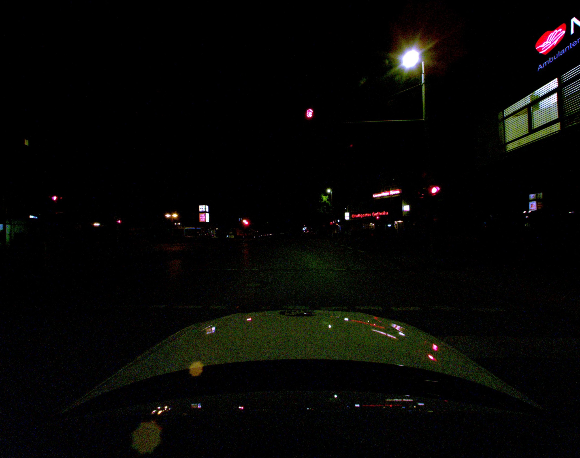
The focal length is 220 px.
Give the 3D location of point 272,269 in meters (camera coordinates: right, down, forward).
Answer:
(-0.84, 1.58, 8.35)

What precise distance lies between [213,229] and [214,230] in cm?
225

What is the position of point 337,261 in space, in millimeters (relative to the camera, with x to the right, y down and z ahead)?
(2027, 1570, 10122)

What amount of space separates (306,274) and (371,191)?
3339cm

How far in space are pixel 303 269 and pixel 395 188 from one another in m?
30.9

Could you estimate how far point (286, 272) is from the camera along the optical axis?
24.8ft

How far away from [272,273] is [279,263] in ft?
7.57

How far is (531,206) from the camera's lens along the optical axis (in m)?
13.4

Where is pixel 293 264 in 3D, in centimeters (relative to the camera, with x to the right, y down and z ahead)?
(-3, 158, 949)

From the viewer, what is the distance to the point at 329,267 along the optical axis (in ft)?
28.5

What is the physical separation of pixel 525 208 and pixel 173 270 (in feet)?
66.0

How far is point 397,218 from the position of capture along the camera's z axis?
35.9 meters

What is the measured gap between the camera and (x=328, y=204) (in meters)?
39.3

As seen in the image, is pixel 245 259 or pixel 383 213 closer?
pixel 245 259

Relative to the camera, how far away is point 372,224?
3971 cm

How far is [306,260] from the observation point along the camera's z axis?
10.7 metres

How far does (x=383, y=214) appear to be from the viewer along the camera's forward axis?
35.3 meters

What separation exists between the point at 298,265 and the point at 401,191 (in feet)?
96.5

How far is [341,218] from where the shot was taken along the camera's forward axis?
5125cm
